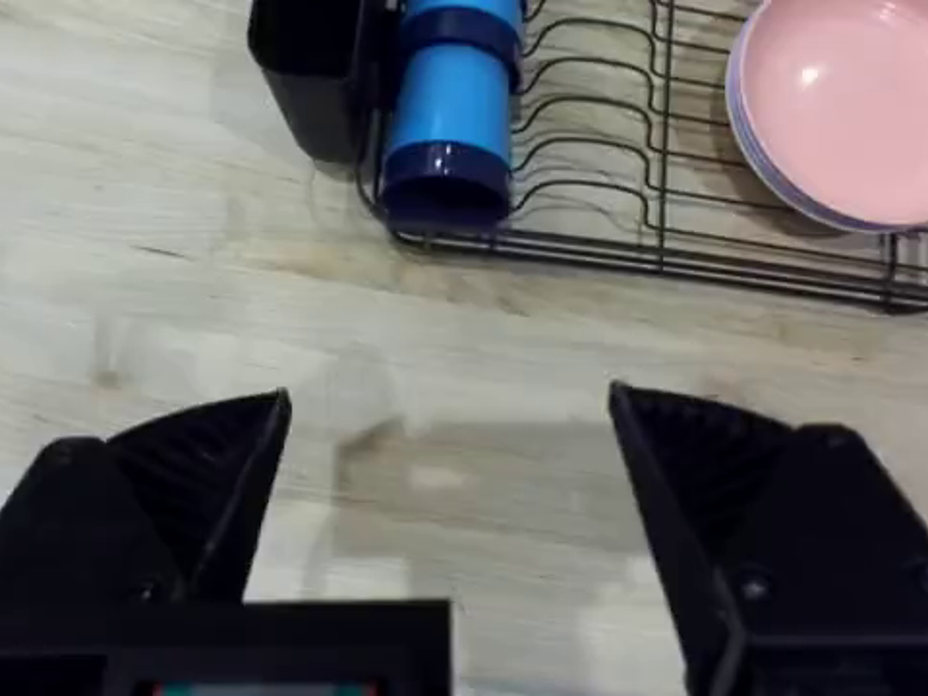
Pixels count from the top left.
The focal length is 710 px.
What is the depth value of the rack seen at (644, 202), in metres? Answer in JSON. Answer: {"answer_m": 0.477}
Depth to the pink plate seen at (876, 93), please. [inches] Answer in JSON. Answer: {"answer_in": 18.4}
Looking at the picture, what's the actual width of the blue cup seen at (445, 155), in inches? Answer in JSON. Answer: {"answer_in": 2.6}
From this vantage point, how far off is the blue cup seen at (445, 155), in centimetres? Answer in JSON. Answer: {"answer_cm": 37.2}
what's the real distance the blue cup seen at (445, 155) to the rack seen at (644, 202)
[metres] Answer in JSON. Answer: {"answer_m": 0.171}
